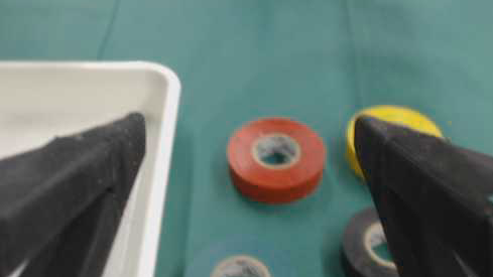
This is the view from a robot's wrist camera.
Query: The red roll at (274, 154) vs the blue roll at (239, 258), which is nearer the lens?
Result: The blue roll.
Query: Does the red roll at (274, 154) measure wider than 2 inches across?
Result: Yes.
